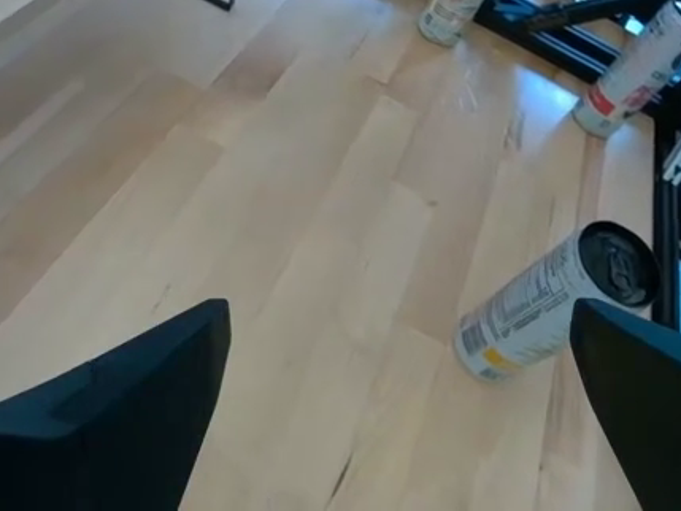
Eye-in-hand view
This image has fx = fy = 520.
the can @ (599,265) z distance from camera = 0.285 meters.
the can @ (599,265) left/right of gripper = Right.
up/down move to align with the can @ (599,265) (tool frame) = Down 0.060 meters.
